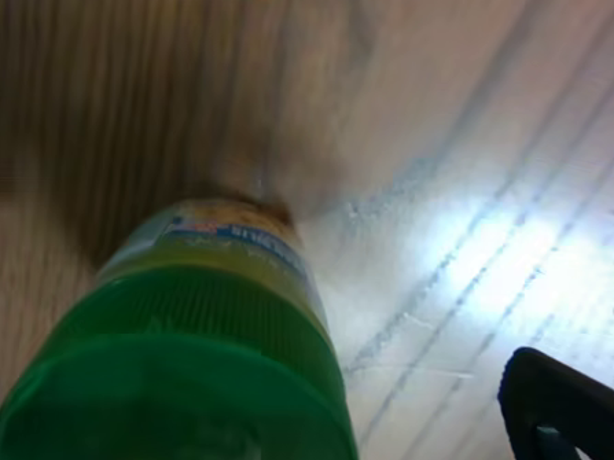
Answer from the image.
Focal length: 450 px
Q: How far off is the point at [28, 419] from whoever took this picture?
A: Approx. 0.066m.
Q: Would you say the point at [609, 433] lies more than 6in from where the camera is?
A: No.
